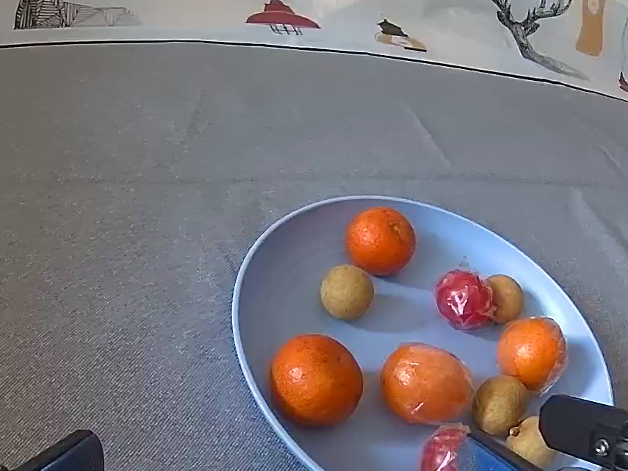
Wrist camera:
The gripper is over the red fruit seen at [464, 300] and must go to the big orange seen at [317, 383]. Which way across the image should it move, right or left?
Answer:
left
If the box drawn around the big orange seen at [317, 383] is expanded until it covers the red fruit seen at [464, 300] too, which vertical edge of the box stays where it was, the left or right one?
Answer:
left
